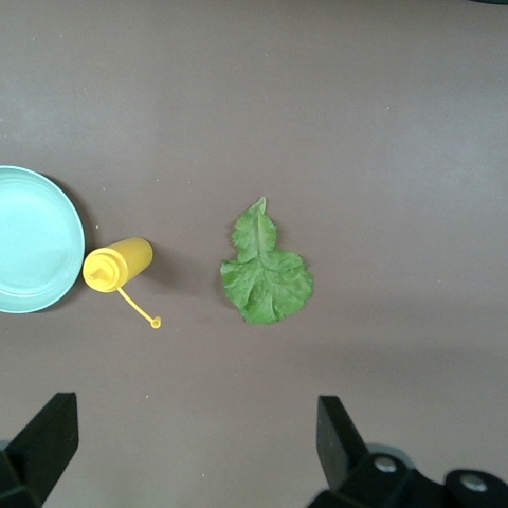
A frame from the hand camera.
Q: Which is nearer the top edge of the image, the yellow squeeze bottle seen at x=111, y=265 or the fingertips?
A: The yellow squeeze bottle seen at x=111, y=265
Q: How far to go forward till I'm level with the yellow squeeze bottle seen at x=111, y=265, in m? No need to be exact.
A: Approximately 0.26 m
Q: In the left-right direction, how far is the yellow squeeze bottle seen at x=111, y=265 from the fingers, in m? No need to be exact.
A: 0.11 m to the left
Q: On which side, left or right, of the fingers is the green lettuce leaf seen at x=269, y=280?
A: Right
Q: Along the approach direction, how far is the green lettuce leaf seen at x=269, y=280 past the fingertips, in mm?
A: Approximately 396 mm
